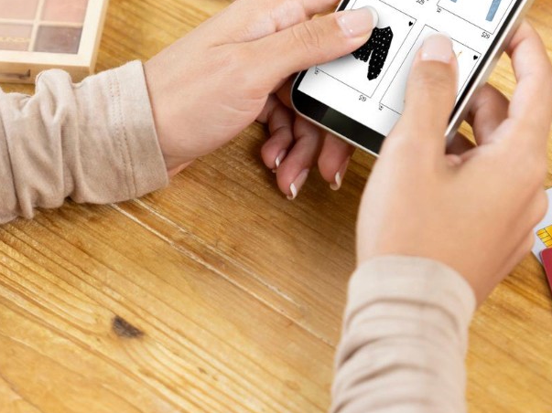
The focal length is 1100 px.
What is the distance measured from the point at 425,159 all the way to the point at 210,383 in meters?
0.17

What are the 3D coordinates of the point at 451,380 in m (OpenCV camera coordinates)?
(0.08, 0.08, 0.53)

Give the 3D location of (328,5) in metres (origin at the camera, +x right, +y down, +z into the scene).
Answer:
(0.03, -0.13, 0.69)

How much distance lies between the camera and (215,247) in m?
0.66

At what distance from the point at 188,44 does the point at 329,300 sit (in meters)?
0.18

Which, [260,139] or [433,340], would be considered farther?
[260,139]

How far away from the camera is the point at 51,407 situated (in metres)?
0.60

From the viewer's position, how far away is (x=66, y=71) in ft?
2.33

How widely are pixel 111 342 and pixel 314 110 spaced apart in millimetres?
179

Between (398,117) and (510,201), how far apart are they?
94 mm

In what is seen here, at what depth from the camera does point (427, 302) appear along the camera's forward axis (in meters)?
0.54

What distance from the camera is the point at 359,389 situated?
53 cm

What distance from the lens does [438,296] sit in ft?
1.76

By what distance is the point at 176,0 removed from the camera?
0.77 metres

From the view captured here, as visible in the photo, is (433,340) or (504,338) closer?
(433,340)

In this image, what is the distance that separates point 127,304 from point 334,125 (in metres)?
0.16

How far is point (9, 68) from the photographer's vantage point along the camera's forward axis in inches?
28.3

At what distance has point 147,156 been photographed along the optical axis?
0.65 metres

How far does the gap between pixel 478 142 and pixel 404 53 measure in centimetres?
7

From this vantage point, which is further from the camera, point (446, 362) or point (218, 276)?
point (218, 276)

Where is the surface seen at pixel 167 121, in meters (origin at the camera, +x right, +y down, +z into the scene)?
(-0.06, -0.05, 0.65)
